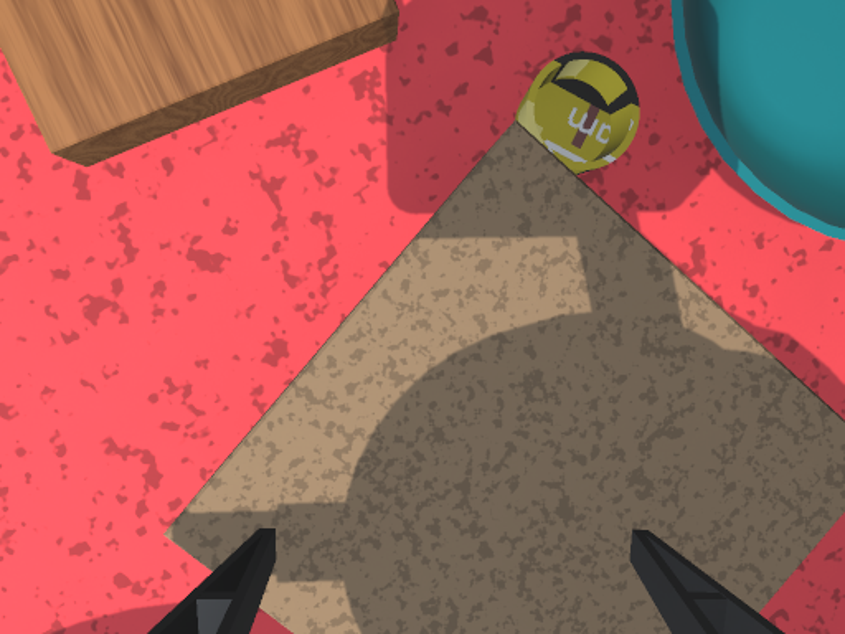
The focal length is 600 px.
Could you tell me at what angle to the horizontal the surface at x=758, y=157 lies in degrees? 40 degrees
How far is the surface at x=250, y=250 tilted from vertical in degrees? 90 degrees
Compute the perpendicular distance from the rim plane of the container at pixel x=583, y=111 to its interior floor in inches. 0.5 inches
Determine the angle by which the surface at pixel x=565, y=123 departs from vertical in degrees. 90 degrees
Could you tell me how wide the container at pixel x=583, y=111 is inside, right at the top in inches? 1.1 inches
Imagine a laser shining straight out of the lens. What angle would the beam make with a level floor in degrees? 84 degrees
